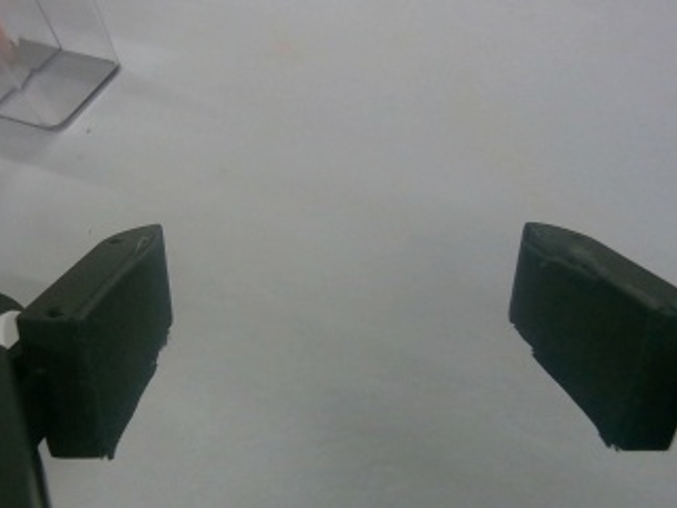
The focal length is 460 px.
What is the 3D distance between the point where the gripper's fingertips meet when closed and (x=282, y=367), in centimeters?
5.8

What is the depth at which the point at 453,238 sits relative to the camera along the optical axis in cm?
18.8

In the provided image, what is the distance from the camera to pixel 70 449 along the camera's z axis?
0.231 ft

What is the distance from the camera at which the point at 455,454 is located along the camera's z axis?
144 millimetres

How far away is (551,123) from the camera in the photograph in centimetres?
22.6

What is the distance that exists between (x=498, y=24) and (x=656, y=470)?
0.237 meters

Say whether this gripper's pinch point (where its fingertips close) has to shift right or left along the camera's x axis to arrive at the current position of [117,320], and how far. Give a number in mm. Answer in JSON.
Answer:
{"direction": "left", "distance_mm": 39}

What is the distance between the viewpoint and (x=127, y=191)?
198mm

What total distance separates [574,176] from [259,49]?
0.176 metres

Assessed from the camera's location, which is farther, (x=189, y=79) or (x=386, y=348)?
(x=189, y=79)

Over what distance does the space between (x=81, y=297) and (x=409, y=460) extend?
111 mm

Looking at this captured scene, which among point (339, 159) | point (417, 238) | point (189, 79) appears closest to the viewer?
point (417, 238)

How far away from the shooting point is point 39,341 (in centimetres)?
6.6

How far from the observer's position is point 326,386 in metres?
0.154

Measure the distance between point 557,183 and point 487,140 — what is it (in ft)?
0.119

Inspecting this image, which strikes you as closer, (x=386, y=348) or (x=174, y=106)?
(x=386, y=348)

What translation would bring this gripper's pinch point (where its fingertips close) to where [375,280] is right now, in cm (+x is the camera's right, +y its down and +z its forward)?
(1.2, 0.4, 6.4)

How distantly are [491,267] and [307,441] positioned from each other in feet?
0.309

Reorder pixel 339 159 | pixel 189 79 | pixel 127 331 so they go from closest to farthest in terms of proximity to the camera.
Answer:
pixel 127 331 < pixel 339 159 < pixel 189 79

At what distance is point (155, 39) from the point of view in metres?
0.260

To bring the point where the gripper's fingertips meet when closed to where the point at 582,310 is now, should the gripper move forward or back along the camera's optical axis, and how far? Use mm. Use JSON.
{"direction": "back", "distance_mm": 36}

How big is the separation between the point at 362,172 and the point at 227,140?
6.7cm

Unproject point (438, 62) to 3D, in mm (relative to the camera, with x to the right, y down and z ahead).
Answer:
(54, -103, 252)

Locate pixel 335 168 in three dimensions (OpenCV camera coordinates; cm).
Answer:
(-0.2, -3.9, 20.7)

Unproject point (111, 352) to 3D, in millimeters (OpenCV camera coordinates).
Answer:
(-38, 16, 74)

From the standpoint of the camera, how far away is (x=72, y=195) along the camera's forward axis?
19.6 cm

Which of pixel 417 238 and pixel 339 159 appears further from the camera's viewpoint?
pixel 339 159
